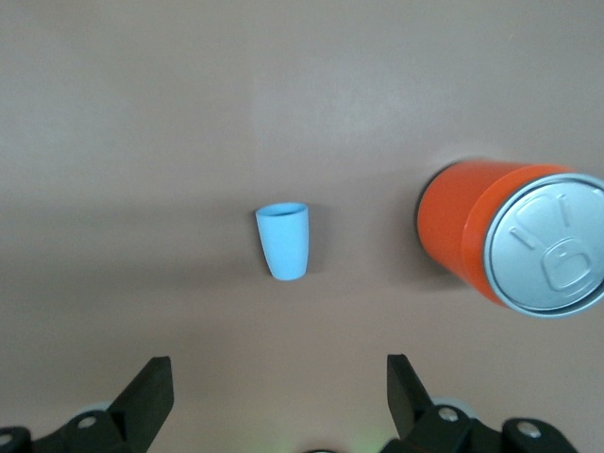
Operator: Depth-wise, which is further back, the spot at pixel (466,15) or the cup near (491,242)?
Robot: I think the spot at pixel (466,15).
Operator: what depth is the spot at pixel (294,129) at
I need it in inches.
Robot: The camera is 22 in from the spot at pixel (294,129).
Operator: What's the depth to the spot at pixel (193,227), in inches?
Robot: Maybe 23 in.
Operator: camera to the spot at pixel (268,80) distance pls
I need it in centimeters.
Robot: Somewhere near 54 cm.
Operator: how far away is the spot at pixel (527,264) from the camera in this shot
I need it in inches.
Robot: The depth is 16 in.
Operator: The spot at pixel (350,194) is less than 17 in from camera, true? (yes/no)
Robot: No
